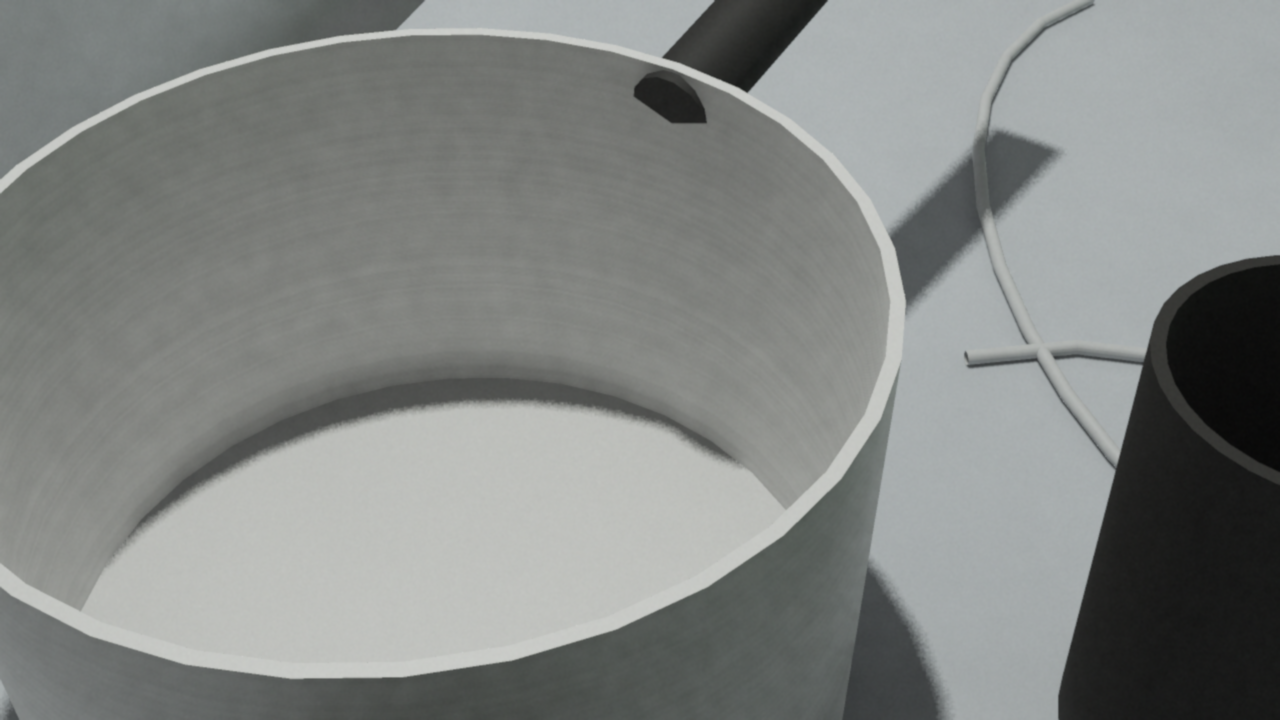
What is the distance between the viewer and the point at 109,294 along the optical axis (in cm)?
40.0

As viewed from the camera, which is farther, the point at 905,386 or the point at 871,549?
the point at 905,386

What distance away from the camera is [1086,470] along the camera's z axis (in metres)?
0.45

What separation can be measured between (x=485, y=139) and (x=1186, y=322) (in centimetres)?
18.2

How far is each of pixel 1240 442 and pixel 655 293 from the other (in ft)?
0.50

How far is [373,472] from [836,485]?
191 millimetres

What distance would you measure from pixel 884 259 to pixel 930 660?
0.385 ft

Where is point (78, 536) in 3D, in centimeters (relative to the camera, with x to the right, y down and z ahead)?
(-13.9, 4.4, 40.9)

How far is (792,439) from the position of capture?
16.57 inches

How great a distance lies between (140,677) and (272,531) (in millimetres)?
165

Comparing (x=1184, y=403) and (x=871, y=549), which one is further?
(x=871, y=549)

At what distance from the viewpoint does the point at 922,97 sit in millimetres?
595

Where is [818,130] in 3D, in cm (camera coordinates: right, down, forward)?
(6.3, -8.1, 58.0)

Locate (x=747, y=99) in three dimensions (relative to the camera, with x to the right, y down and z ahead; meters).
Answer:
(0.025, -0.060, 0.383)

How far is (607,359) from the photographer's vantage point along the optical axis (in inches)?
18.24

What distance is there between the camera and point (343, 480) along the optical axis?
0.45 meters

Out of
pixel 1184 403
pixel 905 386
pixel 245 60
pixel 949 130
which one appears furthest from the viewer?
pixel 949 130

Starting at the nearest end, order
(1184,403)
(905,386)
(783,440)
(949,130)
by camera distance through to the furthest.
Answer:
(1184,403)
(783,440)
(905,386)
(949,130)

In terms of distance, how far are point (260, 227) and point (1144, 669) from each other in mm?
240

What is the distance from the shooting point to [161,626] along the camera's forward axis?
0.41 metres

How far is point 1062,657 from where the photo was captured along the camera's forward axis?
1.329 feet

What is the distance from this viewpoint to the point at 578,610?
0.41m

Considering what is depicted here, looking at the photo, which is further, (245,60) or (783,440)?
(783,440)
